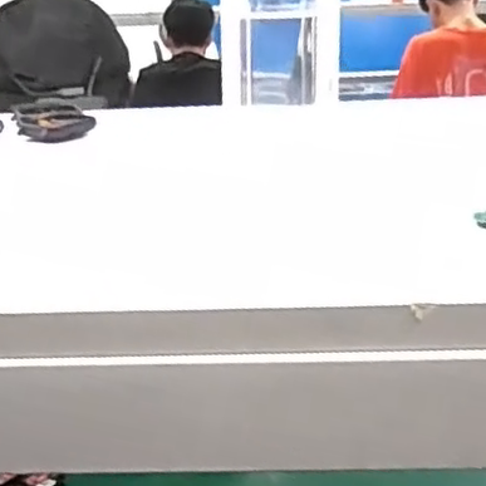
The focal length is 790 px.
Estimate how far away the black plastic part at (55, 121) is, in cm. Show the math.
Edge pixels: (16, 124), (96, 122)
Actual size ≈ 5.2 cm
Size in the image = √((96 − 16)² + (124 − 122)²) = 80 px
Depth = focal length × actual size / size in the image = 790 × 5.2 / 80 = 51.4 cm
